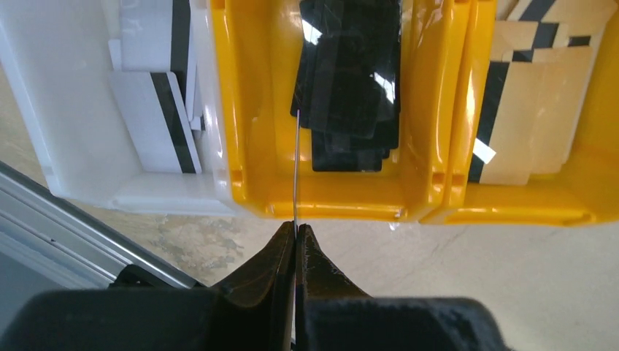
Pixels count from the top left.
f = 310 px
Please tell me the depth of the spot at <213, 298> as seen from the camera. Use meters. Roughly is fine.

0.03 meters

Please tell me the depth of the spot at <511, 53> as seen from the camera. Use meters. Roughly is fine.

0.20 meters

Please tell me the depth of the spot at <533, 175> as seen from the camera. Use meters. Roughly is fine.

0.23 meters

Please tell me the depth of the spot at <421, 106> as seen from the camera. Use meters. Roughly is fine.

0.18 meters

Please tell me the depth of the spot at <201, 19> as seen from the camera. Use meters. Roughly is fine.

0.15 meters

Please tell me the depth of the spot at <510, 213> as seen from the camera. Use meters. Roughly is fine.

0.21 meters

